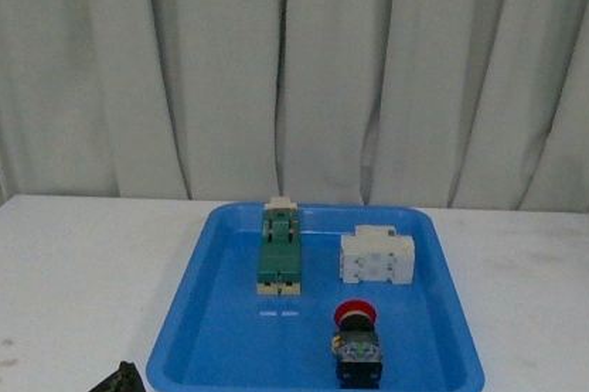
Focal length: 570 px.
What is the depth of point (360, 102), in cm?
66.3
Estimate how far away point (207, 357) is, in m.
0.496
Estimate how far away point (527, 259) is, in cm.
64.8
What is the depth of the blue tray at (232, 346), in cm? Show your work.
True size: about 25.9 cm
Edges: (173, 301), (461, 309)
Size in the image = sqrt((461 - 173)^2 + (309 - 301)^2) = 288 px
Depth = focal length * true size / size in the image = 570 * 25.9 / 288 = 51.3 cm
